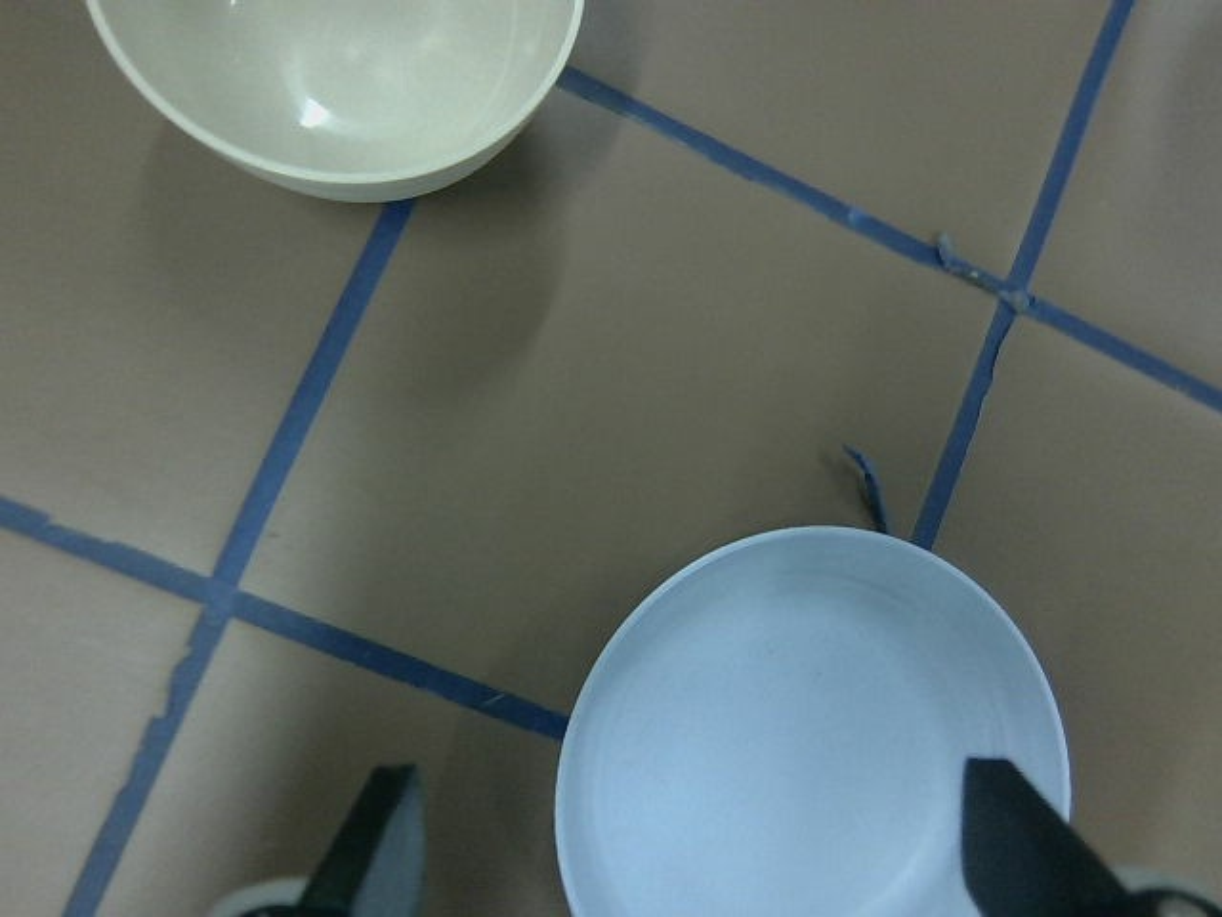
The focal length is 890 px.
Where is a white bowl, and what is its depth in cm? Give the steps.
Location: (778, 725)
Opposite edges: (571, 722), (1060, 722)
Size in the image = 1060 - 571 = 489 px
Physical size ≈ 18.8 cm
Distance = focal length · physical size / size in the image = 890 · 18.8 / 489 = 34.2 cm
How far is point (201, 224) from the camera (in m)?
0.33
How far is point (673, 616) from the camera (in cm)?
33.0
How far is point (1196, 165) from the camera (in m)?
0.41
